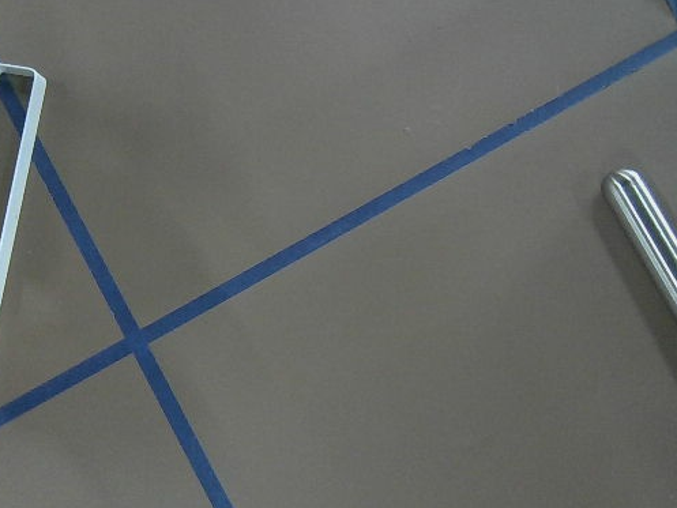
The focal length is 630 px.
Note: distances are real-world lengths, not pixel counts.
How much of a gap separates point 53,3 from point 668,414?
1.496 ft

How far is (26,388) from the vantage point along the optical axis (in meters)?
0.374

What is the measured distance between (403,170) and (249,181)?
0.313 feet

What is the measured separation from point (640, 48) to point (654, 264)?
0.141 metres

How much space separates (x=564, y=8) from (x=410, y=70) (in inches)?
4.27

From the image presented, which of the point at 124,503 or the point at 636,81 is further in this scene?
the point at 636,81

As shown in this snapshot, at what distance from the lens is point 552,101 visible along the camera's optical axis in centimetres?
39.9

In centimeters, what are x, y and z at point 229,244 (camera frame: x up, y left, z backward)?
(0.6, 6.6, -38.5)

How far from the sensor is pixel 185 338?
379 millimetres

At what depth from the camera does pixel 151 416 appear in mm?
375

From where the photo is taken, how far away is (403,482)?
1.232 feet

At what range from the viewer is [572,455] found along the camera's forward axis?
1.245 feet

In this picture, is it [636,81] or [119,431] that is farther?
[636,81]

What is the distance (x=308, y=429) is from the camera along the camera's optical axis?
377 millimetres

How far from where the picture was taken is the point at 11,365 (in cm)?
37.5

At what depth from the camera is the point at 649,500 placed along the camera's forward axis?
378mm

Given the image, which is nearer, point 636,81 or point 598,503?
point 598,503

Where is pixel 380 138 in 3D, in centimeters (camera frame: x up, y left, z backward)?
(7.2, -2.6, -39.4)

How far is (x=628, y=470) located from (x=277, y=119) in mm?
298

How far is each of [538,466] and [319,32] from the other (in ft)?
0.973

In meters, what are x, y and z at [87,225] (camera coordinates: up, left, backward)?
(0.017, 0.153, -0.384)
